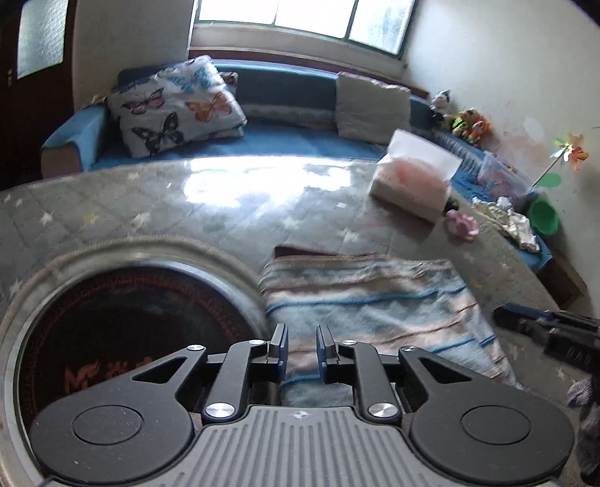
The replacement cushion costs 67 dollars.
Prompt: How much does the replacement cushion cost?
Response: 67 dollars

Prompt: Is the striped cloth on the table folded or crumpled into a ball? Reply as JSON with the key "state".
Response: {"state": "folded"}

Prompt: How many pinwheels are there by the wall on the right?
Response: One pinwheel

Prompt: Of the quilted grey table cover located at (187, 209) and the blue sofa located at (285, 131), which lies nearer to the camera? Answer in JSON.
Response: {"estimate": "quilted grey table cover"}

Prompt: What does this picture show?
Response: A gripper reaches over a table with a striped cloth and a round black panel on it, in a living room with a sofa under a window.

